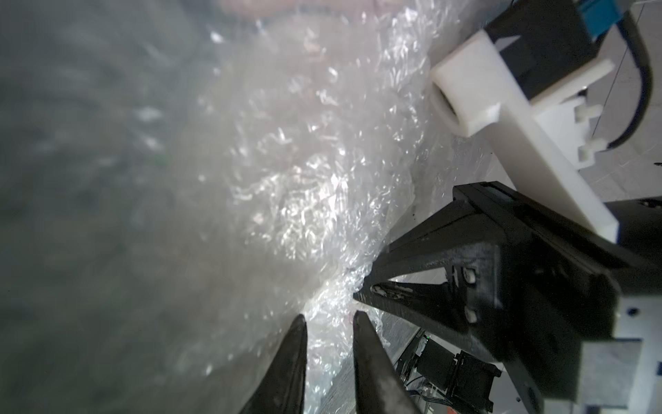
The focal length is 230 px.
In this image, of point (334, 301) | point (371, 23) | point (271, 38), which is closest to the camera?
point (271, 38)

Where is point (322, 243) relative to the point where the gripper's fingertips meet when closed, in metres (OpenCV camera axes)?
(-0.003, -0.033, 0.007)

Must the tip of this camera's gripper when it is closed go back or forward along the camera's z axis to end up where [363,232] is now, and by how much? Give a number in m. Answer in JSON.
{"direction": "forward", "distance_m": 0.027}

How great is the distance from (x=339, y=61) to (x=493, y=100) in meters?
0.060

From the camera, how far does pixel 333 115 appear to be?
0.078 m

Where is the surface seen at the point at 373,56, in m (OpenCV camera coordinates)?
(0.016, -0.048, 0.083)

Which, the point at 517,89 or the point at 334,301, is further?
the point at 334,301

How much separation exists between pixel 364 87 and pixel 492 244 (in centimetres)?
7.9

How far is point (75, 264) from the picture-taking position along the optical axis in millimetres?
51

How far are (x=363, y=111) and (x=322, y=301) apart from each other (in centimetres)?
8.8

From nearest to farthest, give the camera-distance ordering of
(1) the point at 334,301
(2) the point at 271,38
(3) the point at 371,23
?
(2) the point at 271,38, (3) the point at 371,23, (1) the point at 334,301

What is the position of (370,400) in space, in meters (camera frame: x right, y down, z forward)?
(0.011, 0.051, 0.063)

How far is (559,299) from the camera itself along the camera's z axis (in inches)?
3.47

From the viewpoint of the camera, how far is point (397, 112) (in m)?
0.102

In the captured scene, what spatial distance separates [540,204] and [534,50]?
6.0 cm

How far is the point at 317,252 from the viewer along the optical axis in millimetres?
103

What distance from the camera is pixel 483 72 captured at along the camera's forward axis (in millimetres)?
85

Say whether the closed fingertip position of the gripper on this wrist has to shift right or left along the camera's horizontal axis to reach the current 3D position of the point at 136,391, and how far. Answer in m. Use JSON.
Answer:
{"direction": "left", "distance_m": 0.057}

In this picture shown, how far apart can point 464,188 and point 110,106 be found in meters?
0.146

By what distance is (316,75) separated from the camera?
6.8 centimetres

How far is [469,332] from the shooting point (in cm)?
11.4

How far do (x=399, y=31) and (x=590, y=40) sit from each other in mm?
63

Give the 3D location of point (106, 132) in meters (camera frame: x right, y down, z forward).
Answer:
(-0.046, -0.013, 0.047)

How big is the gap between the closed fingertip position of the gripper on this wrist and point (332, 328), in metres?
0.043

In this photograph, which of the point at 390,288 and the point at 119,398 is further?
the point at 390,288

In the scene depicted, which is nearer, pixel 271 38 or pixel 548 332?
pixel 271 38

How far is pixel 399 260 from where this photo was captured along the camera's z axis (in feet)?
0.393
